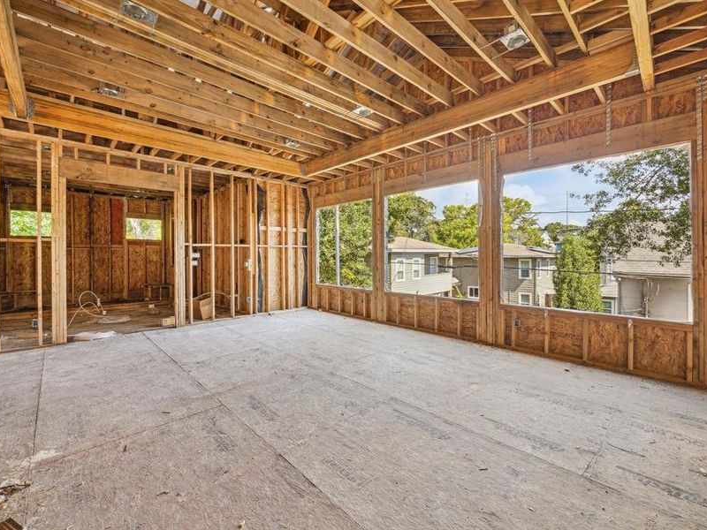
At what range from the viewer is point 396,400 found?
3.40 meters

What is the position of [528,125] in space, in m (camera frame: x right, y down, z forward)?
(2.79, -2.22, 5.15)

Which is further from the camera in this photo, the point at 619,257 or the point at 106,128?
the point at 619,257

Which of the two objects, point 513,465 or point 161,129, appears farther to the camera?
point 161,129

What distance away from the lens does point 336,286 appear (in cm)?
872

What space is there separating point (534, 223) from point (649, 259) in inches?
200

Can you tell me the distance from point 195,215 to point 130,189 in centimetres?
201

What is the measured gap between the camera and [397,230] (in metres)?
17.0

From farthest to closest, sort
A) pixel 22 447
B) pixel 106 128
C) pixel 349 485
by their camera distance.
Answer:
pixel 106 128 → pixel 22 447 → pixel 349 485

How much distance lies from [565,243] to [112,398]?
11420mm

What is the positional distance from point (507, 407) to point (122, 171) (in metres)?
7.70

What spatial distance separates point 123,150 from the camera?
640cm

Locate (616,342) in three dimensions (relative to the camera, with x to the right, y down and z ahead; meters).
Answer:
(3.62, 1.07, 4.46)

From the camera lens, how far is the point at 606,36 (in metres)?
3.66

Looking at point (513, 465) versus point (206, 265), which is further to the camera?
point (206, 265)

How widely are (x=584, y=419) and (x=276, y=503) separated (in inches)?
114

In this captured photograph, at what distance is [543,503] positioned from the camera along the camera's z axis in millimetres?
1995

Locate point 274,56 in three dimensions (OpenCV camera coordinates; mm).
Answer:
(-939, -2459, 3731)

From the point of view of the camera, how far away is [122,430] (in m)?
2.75

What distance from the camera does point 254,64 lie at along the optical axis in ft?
12.6

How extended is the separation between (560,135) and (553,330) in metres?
3.00

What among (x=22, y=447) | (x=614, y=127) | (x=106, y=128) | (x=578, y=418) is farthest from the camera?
(x=106, y=128)

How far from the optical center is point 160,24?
317cm
